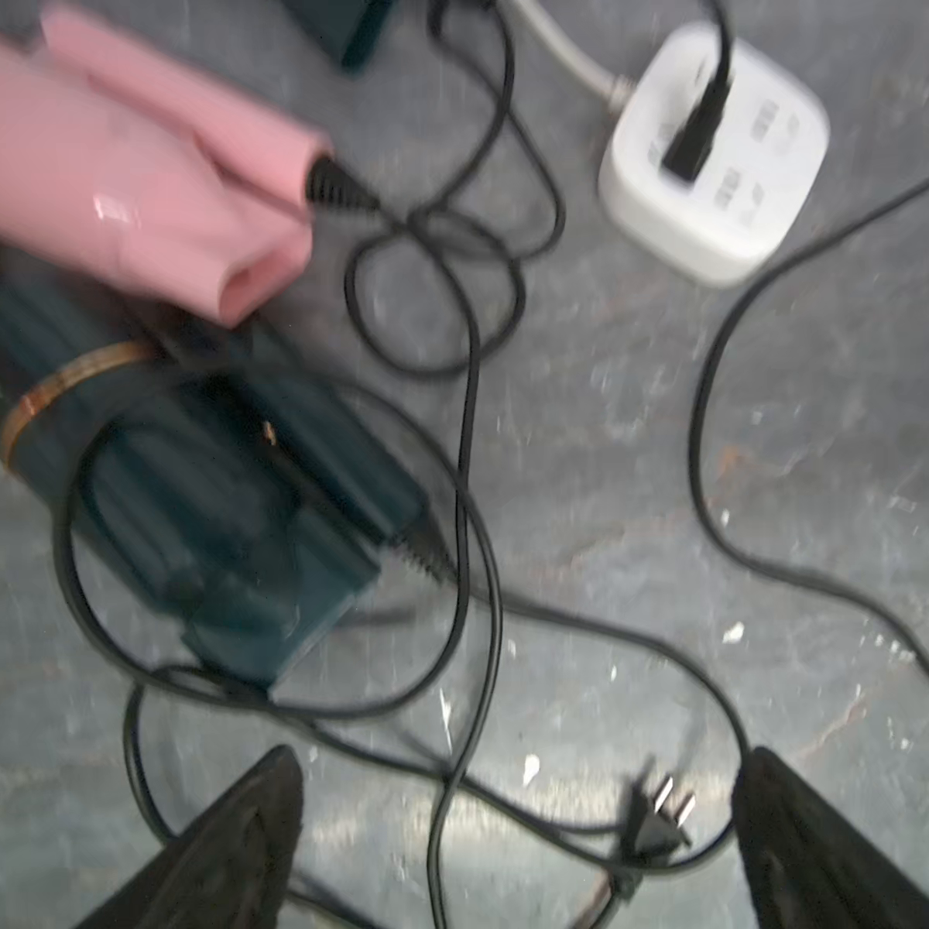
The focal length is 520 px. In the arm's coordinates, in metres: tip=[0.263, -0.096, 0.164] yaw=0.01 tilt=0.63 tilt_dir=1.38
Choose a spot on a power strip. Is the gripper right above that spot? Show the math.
Power strip: at (714, 227)
Spot straight below the gripper: (474, 636)
Offset right in the image ≈ 0.113 m
Offset up in the image ≈ 0.182 m
Image right, in the arm's axes = (cos(yaw), sin(yaw)) = (cos(0.01), sin(0.01)) = (1.000, 0.010)
Image up, in the arm's axes = (-sin(yaw), cos(yaw)) = (-0.010, 1.000)
Move = offset right * image right + offset up * image up = 0.113 * (1.000, 0.010) + 0.182 * (-0.010, 1.000) = (0.111, 0.183) m
New position = tip + move = (0.263, -0.096) + (0.111, 0.183) = (0.374, 0.087) m
Distance to move = sqrt(0.111^2 + 0.183^2) = 0.214 m
Lined up (within 0.02 m)? 0.214 >= 0.02, so no
